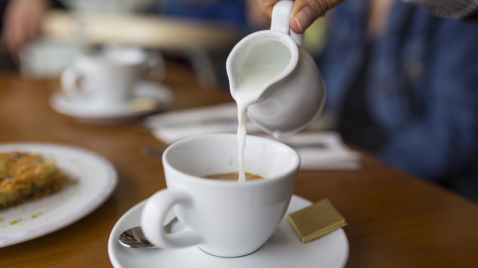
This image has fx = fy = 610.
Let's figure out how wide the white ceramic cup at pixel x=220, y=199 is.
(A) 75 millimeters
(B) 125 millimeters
(A)

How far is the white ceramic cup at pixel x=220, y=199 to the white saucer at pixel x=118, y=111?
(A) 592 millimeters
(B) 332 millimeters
(B)

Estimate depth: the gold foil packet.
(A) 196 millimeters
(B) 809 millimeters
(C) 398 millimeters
(C)

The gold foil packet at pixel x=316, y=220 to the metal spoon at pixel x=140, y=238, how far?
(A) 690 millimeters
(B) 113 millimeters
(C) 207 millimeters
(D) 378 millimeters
(B)

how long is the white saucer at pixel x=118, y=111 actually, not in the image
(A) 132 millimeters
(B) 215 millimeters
(A)

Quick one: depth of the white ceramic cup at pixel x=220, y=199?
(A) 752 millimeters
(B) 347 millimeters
(B)

